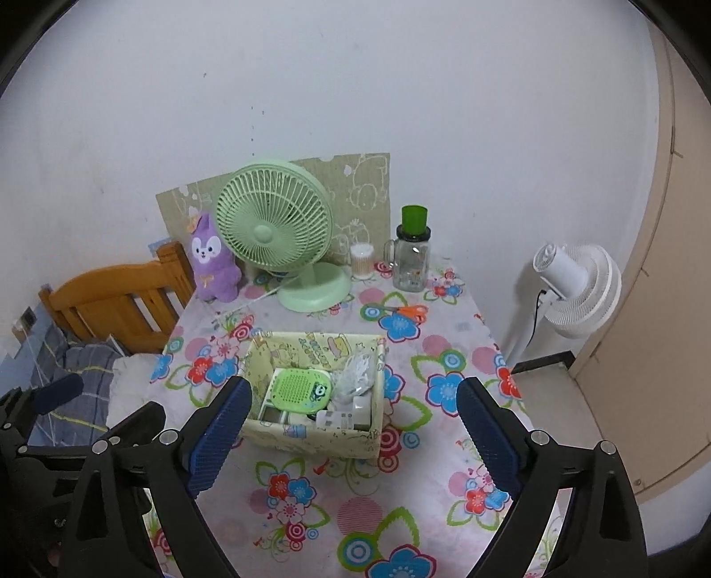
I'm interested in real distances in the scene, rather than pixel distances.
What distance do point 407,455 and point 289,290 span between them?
435mm

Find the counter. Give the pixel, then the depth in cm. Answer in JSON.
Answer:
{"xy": [427, 449], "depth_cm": 34.3}

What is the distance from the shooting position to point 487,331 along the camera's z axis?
502 millimetres

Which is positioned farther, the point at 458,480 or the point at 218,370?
the point at 218,370

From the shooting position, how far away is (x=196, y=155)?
0.497 metres

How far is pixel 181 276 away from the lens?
657 millimetres

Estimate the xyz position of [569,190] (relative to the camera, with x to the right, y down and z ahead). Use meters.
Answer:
(0.659, -0.345, 0.584)

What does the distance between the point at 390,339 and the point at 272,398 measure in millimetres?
241

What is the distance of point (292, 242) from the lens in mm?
434

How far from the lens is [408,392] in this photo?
42.0 centimetres

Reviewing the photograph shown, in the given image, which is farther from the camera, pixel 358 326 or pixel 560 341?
pixel 560 341

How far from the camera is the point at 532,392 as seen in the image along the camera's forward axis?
3.649ft

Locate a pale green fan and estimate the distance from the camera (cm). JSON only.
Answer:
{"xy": [274, 230], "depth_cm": 41.4}

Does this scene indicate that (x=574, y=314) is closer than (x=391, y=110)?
No

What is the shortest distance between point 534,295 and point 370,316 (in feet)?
2.259

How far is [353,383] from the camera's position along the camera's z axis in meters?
0.375

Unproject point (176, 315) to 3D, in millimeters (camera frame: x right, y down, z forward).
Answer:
(-596, 35, 783)

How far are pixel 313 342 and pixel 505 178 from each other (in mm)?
624

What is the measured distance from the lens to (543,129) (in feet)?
1.562
